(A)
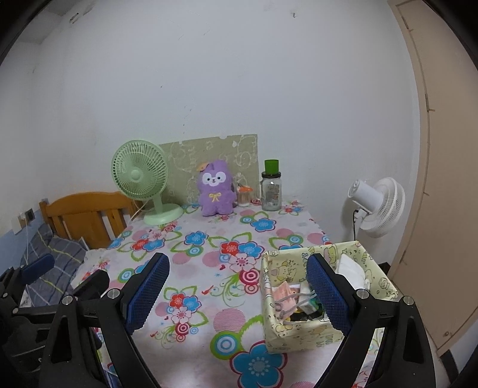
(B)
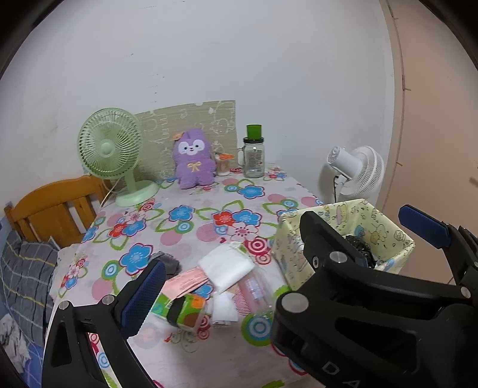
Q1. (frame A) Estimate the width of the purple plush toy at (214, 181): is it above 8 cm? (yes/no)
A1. Yes

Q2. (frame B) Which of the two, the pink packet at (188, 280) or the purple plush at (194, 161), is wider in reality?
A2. The purple plush

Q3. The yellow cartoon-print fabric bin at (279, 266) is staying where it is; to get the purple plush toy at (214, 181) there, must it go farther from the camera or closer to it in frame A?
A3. Closer

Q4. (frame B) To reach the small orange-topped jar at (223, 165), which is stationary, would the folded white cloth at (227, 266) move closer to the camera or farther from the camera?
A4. Farther

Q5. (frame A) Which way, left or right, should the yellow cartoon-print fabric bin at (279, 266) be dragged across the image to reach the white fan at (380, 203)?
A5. Right

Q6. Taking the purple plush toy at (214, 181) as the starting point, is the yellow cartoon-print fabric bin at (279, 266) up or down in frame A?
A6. Down

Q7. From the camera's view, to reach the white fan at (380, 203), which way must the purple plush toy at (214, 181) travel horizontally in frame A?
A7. Right

